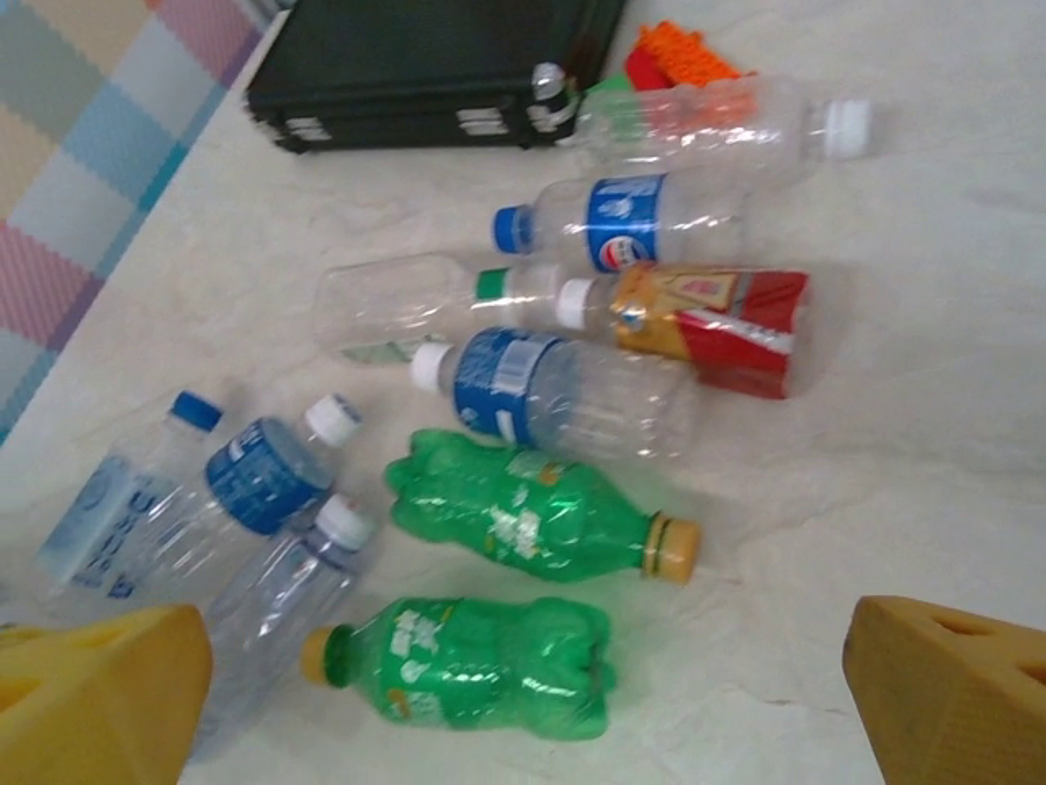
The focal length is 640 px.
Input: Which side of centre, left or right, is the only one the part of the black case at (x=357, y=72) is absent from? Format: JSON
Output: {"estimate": "right"}
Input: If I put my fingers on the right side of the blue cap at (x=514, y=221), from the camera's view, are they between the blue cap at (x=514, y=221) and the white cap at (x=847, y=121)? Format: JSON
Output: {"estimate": "yes"}
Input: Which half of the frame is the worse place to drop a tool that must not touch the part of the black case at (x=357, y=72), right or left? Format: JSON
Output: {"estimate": "left"}
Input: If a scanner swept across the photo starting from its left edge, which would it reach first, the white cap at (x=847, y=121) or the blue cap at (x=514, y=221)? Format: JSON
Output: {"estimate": "the blue cap"}
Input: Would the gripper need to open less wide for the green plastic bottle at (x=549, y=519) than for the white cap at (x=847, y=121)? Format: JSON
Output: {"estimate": "no"}
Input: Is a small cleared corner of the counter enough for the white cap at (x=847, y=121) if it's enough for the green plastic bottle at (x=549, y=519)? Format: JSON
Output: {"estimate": "yes"}
